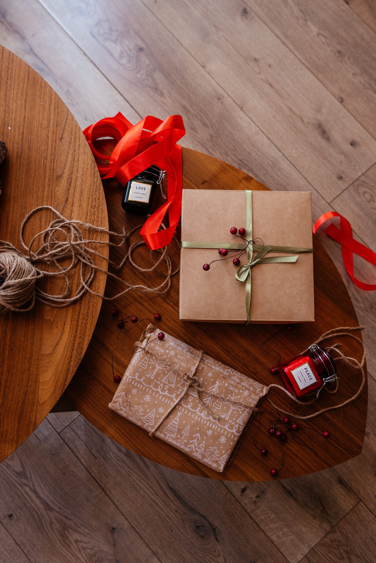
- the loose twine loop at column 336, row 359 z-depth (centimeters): 75.7
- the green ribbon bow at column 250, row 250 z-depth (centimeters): 71.7
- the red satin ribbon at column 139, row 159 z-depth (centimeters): 72.0
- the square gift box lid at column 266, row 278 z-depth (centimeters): 71.7
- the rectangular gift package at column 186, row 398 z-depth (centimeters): 72.7
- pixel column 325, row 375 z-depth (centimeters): 73.3
